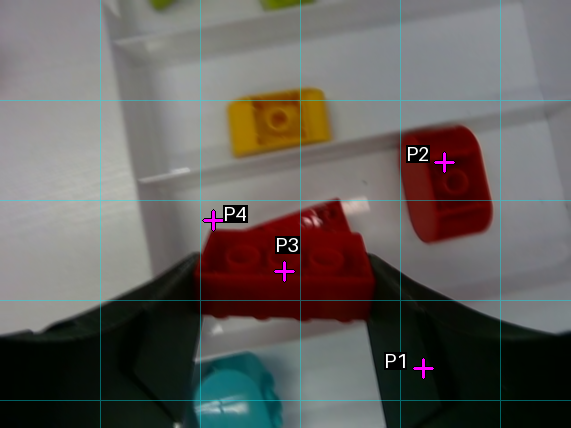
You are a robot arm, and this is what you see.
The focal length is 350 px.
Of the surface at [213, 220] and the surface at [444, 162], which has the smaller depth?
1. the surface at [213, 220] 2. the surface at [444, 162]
2.

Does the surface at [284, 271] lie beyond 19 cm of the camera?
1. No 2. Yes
1.

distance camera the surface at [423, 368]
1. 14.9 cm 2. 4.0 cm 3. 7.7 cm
3.

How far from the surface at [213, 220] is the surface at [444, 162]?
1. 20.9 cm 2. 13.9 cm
2.

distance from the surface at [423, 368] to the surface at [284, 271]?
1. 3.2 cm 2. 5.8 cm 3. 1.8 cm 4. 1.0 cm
2.

